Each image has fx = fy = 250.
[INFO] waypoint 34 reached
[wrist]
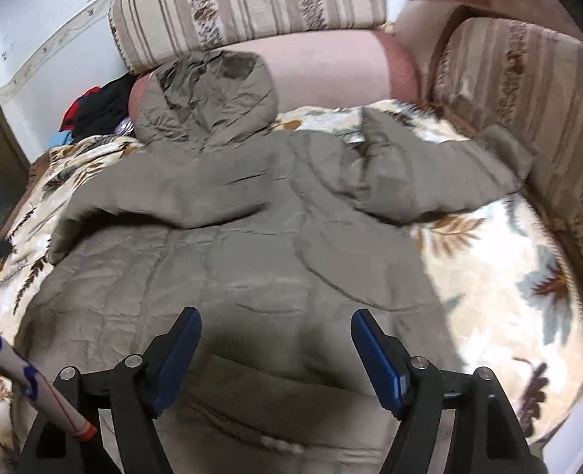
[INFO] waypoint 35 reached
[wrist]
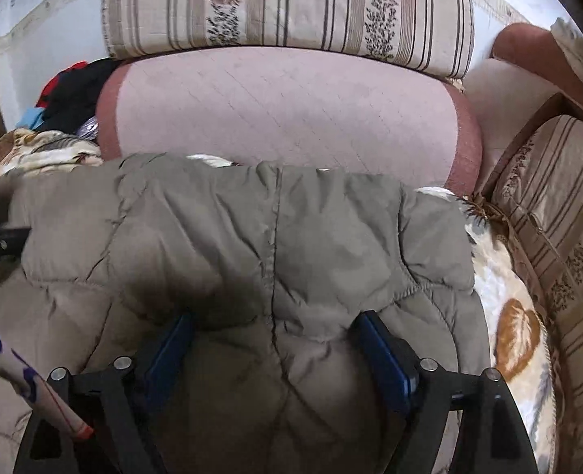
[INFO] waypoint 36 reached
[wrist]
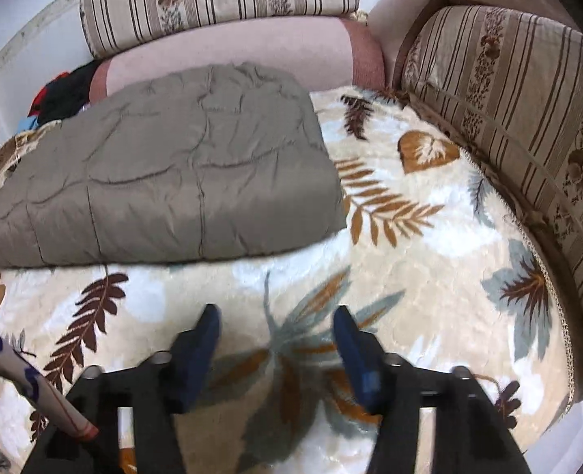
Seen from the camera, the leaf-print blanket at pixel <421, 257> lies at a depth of 20.6 centimetres.
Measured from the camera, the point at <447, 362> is 14.1 centimetres away.
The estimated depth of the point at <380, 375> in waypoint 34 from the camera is 7.5 centimetres.
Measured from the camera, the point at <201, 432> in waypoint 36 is 11.9 centimetres away.
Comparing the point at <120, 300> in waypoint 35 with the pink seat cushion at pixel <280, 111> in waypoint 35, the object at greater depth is the pink seat cushion at pixel <280, 111> in waypoint 35.
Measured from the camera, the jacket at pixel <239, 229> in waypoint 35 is 14.1 centimetres away.
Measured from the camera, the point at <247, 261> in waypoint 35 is 13.3 centimetres away.
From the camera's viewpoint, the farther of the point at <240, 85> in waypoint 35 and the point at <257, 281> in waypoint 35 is the point at <240, 85> in waypoint 35.
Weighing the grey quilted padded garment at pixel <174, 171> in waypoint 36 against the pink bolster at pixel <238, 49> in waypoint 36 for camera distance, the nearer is the grey quilted padded garment.
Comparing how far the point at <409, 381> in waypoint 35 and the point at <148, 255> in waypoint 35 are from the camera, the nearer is the point at <409, 381> in waypoint 35.
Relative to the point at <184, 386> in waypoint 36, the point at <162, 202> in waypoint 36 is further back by 9.0 centimetres.
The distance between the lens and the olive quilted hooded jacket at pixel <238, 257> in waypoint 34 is 23.4 centimetres.
